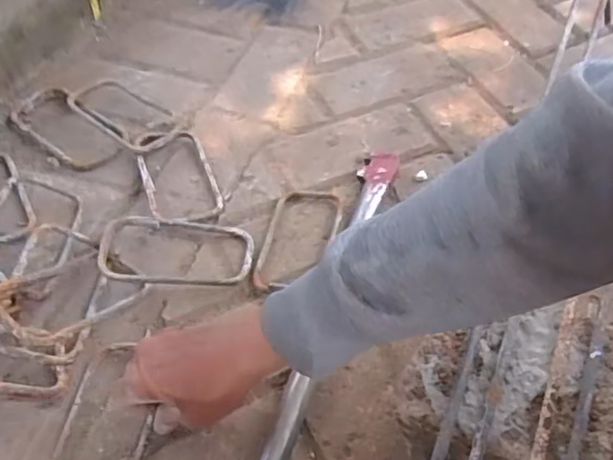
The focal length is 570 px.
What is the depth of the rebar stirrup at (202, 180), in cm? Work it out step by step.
Endpoints: (184, 128), (185, 218)
Physical span ≈ 10.5 cm
Span in the image = √((185 − 184)² + (218 − 128)²) = 90 px
Depth = focal length × physical span ÷ span in the image = 570 × 10.5 ÷ 90 = 66.5 cm
